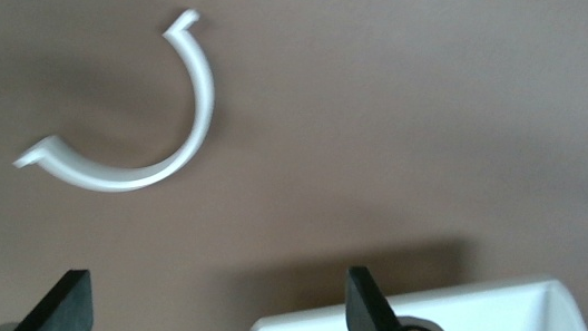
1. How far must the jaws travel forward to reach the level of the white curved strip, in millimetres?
211mm
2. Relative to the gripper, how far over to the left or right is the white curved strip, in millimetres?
162mm left
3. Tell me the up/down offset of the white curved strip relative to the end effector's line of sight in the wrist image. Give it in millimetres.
10mm up
